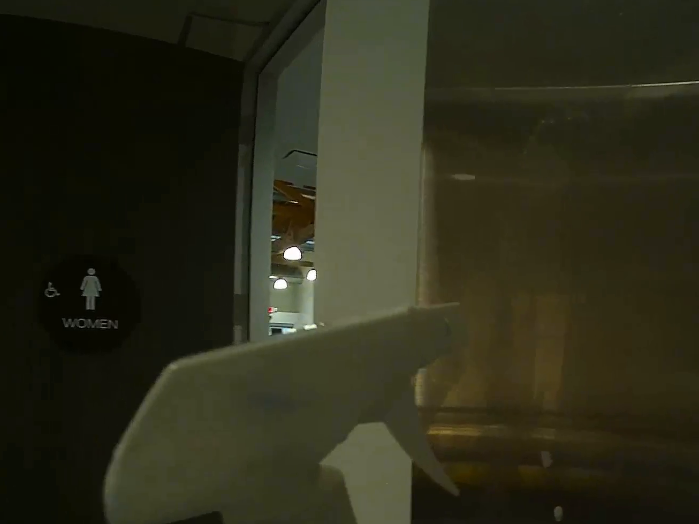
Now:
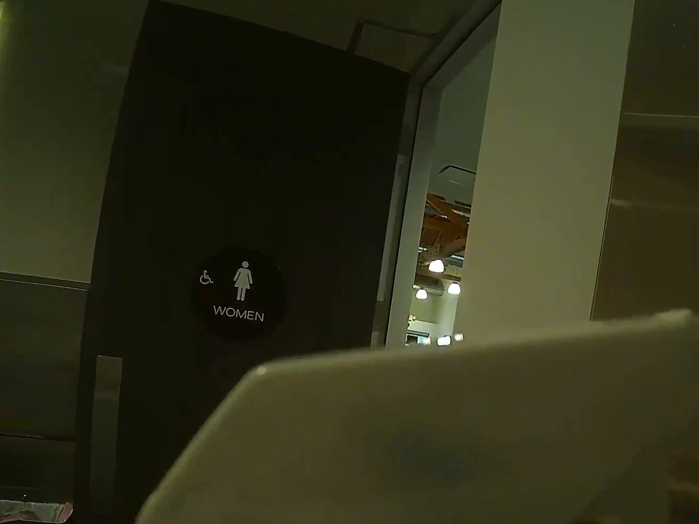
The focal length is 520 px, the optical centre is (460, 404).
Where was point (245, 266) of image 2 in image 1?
[92, 273]
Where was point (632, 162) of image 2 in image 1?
[433, 150]
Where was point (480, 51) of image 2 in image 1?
[314, 37]
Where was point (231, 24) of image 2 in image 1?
[59, 28]
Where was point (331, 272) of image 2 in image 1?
[183, 269]
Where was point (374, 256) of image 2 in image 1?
[226, 249]
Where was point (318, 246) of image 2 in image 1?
[166, 244]
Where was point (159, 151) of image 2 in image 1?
out of view
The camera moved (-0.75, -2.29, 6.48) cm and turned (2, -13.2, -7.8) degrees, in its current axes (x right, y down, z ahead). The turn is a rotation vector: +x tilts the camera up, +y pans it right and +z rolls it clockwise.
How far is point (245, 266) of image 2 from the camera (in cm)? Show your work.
In image 1: (92, 273)
Lens distortion: too large to triangulate
Depth ≈ 162.3 cm
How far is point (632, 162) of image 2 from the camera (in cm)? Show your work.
In image 1: (433, 150)
Lens distortion: too large to triangulate
Depth ≈ 23.6 cm
